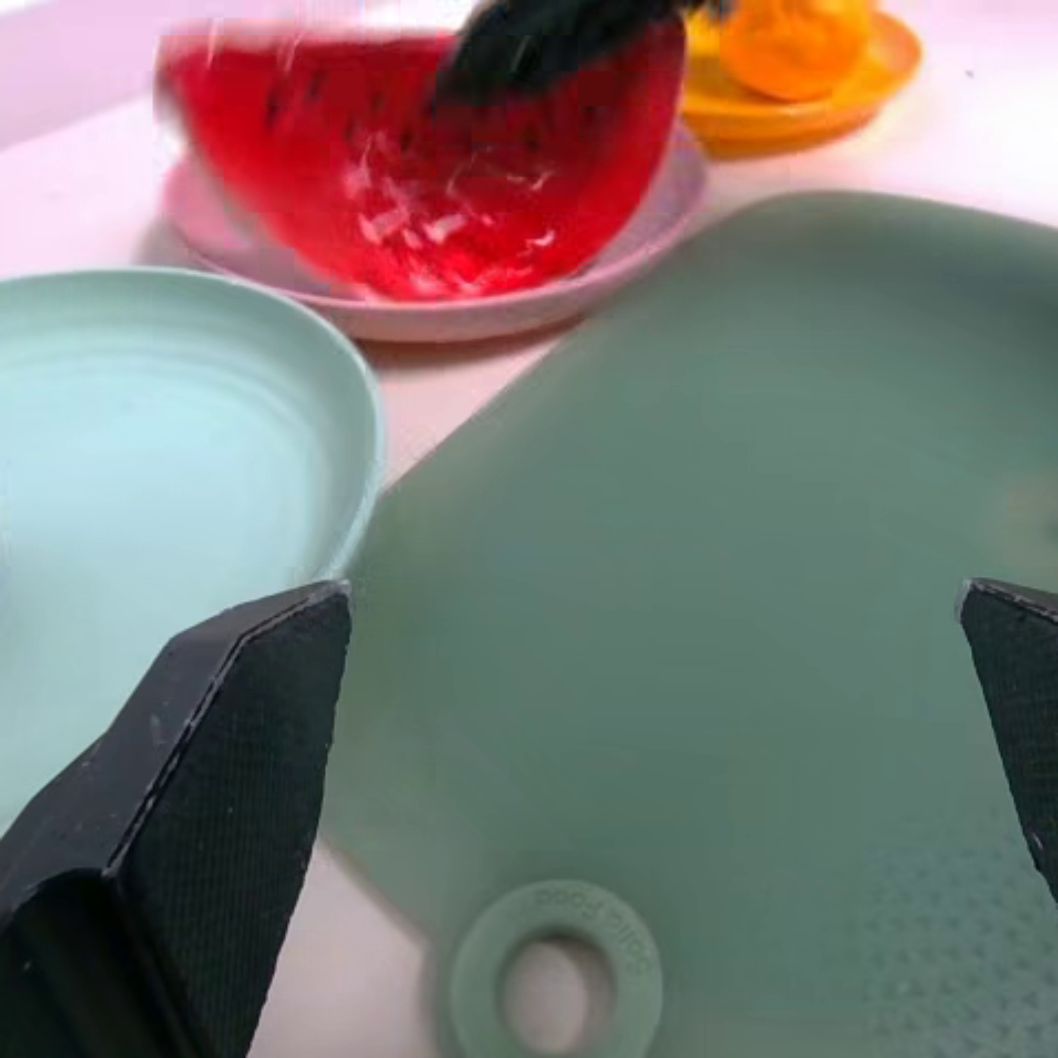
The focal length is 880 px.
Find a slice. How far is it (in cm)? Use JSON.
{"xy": [397, 198], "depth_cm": 28.0}
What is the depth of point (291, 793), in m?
0.081
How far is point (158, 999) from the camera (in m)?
0.060
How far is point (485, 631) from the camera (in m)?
0.190
